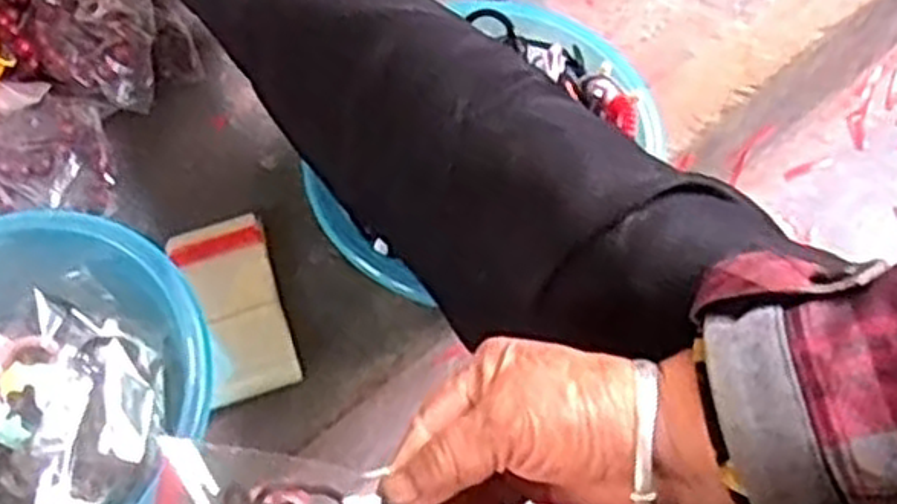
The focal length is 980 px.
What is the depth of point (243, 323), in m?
0.642
